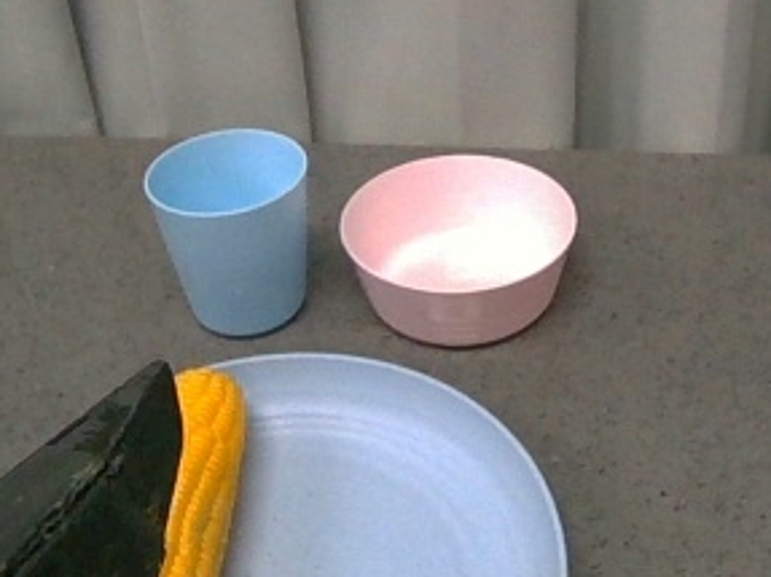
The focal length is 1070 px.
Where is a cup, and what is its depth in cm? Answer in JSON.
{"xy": [237, 245], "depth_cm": 49.5}
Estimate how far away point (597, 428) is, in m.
0.477
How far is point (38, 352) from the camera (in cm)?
52.7
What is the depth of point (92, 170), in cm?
67.1
